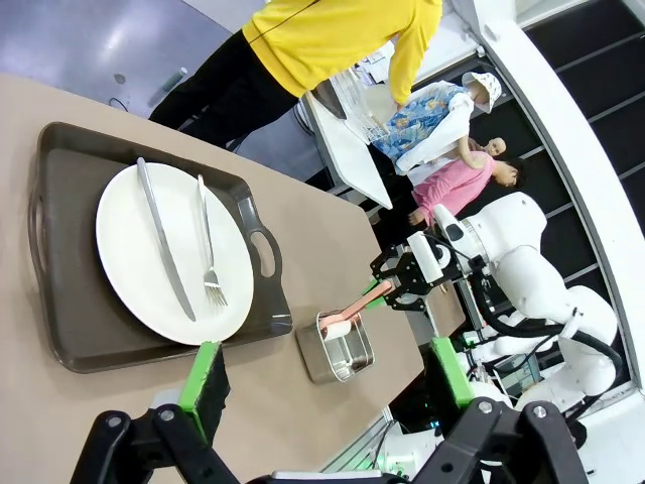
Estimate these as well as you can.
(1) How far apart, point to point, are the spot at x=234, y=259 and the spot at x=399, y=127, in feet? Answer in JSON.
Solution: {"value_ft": 5.9}
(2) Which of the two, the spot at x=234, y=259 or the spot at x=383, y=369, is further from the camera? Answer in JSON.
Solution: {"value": "spot at x=383, y=369"}
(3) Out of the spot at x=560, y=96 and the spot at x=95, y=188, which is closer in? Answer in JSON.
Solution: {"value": "spot at x=95, y=188"}
